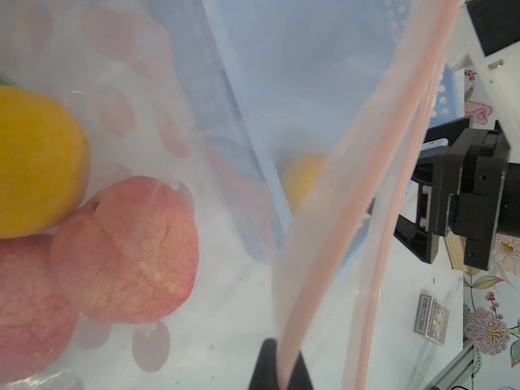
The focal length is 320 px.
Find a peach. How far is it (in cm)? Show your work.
Location: (123, 255)
Opposite edges: (87, 202), (174, 310)
Apparent size = √((174 - 87)² + (310 - 202)²) = 139 px
Physical size ≈ 6.2 cm
Distance = focal length · physical size / apparent size = 320 · 6.2 / 139 = 14.3 cm
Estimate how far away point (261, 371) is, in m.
0.080
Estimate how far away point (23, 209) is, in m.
0.130
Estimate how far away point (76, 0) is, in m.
0.196
